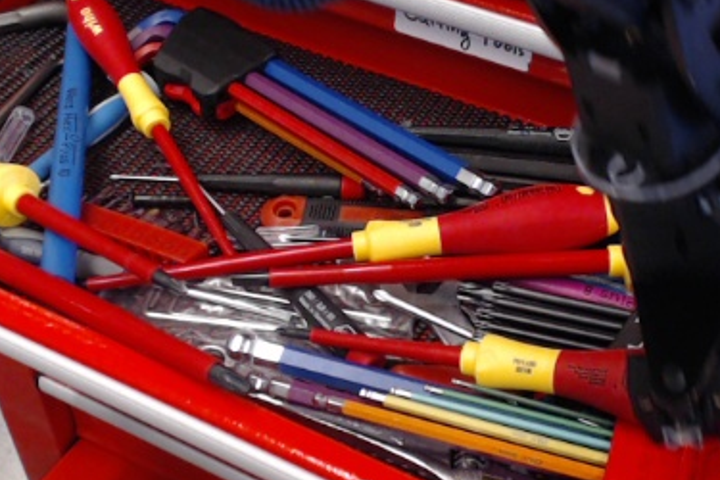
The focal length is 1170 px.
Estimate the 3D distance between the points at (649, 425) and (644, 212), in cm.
7.0
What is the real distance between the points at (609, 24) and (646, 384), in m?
0.102
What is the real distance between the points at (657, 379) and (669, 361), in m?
0.006
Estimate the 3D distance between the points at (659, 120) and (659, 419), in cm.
10.0
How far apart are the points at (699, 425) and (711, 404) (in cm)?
0.9
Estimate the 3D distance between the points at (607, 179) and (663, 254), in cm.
3.4
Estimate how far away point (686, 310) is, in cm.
30.7
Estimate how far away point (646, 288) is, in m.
0.314
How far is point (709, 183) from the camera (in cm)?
27.6
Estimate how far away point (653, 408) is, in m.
0.319
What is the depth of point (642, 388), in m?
0.314
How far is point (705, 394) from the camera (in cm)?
31.0
